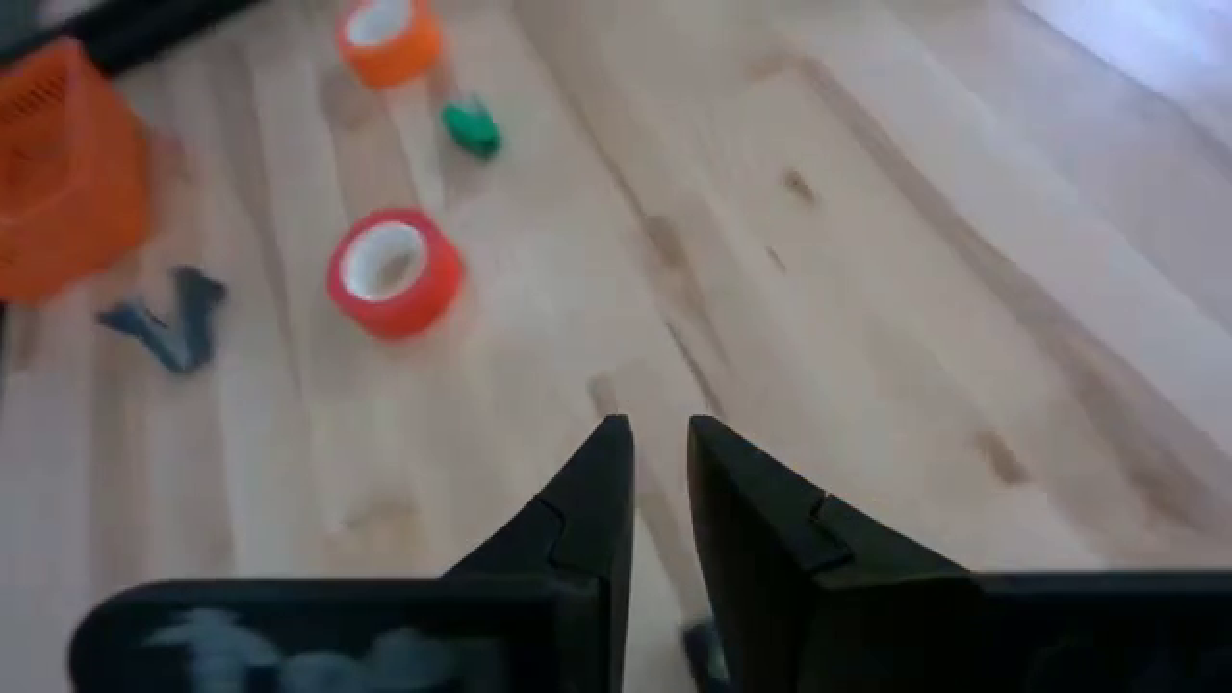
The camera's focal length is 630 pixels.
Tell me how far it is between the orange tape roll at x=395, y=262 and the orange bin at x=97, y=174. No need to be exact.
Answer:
Approx. 8 inches
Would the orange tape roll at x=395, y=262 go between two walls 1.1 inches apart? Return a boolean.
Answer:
False
